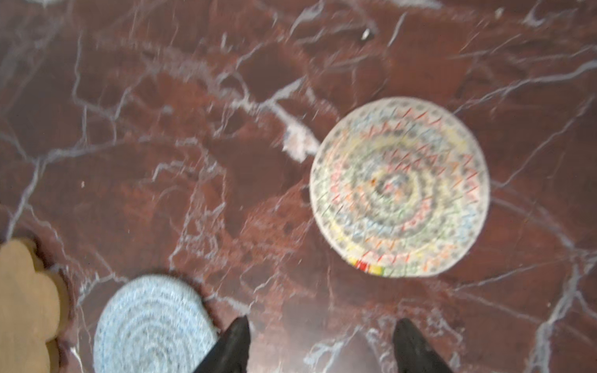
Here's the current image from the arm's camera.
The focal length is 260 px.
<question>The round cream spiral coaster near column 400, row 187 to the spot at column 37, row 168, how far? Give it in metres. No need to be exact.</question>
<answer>~0.30 metres</answer>
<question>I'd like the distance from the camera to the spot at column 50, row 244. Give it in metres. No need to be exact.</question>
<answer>~0.24 metres</answer>
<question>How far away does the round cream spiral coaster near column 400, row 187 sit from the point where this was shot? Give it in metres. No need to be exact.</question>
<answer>~0.16 metres</answer>
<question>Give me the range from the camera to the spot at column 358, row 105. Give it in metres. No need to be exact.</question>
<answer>~0.17 metres</answer>
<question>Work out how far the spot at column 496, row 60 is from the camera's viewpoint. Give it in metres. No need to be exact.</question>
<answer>~0.15 metres</answer>
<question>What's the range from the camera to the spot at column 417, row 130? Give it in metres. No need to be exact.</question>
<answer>~0.16 metres</answer>
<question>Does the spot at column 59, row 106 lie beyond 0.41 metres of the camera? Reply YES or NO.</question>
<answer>NO</answer>
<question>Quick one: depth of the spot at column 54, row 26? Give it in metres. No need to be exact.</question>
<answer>~0.24 metres</answer>
